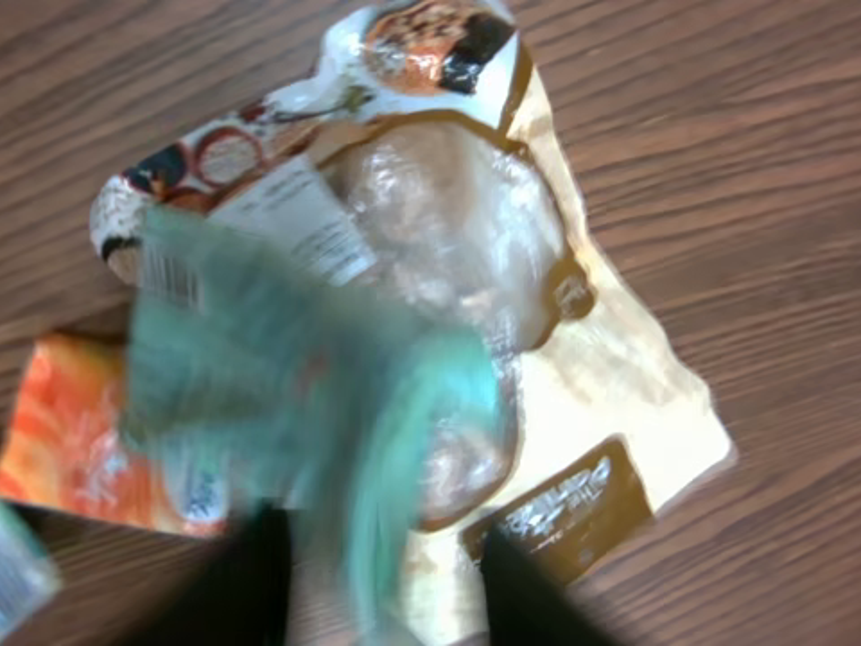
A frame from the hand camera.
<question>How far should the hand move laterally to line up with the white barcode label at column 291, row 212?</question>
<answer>0.025 m to the left.</answer>
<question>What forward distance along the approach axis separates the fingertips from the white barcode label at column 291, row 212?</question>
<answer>0.101 m.</answer>
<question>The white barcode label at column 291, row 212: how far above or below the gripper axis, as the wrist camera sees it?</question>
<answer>0.025 m up.</answer>
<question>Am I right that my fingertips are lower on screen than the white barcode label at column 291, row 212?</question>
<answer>Yes.</answer>
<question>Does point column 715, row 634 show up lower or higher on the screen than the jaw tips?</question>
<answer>Lower.</answer>
